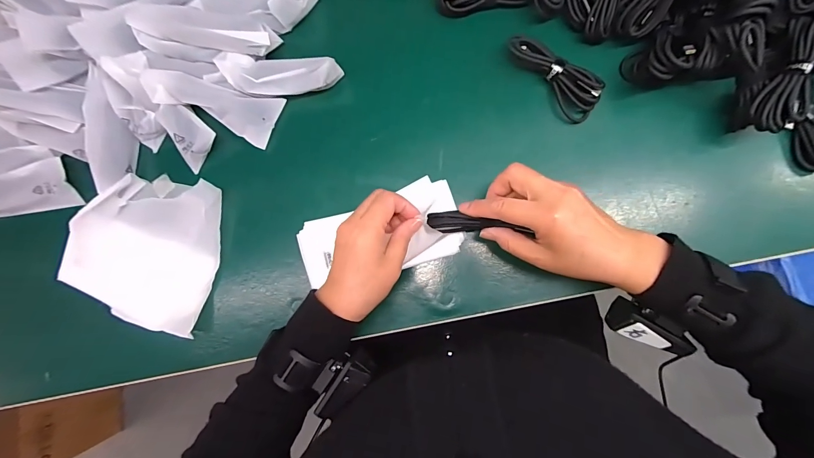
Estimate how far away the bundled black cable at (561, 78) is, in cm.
37.3
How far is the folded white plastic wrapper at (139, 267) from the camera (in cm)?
42.4
